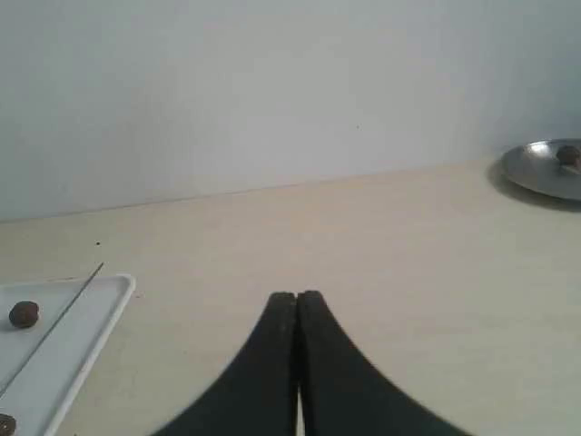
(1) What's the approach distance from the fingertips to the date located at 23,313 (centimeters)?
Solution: Roughly 28.4 centimetres.
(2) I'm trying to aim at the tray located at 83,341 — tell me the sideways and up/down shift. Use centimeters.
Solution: Left: 19.3 centimetres; down: 20.1 centimetres.
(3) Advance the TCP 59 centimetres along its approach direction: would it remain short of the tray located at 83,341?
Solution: Nope.
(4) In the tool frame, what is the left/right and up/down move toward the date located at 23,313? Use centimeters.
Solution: Left: 26.3 centimetres; down: 18.9 centimetres.
